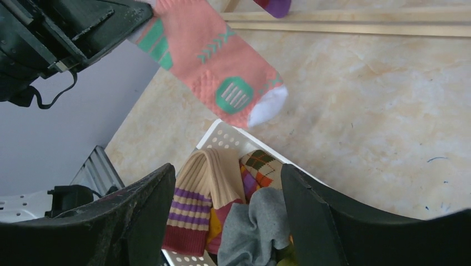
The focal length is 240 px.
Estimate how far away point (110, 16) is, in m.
0.225
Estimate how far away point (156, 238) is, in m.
0.112
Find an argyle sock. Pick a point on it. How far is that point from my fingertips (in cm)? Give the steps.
Where the fingertips would meet: pixel (229, 167), depth ~ 14.9 cm
Argyle sock: pixel (189, 40), depth ~ 25.3 cm
Ahead = object depth - fingertip depth = 25.3 - 14.9 = 10.4 cm
Right of the fingertips ~ -4.5 cm
Down from the fingertips ~ -12.1 cm
Straight-line distance = sqrt(ahead**2 + right**2 + down**2) = sqrt(10.4**2 + (-4.5)**2 + (-12.1)**2) = 16.6 cm
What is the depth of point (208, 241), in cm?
36.9
